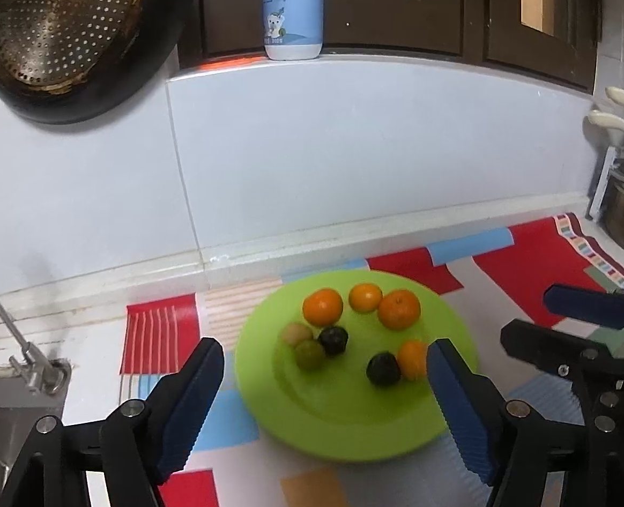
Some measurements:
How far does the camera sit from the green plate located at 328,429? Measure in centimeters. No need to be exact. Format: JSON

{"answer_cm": 22}

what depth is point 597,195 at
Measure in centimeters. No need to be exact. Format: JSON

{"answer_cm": 46}

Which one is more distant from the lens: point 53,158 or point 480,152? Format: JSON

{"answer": "point 480,152"}

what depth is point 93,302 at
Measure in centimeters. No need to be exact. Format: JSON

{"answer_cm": 33}

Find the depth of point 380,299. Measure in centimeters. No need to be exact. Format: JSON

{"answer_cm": 32}

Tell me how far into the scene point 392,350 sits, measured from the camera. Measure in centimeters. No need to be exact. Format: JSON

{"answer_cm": 29}

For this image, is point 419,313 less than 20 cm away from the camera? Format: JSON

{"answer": false}

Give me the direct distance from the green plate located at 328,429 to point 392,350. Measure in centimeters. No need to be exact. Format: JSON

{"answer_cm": 10}

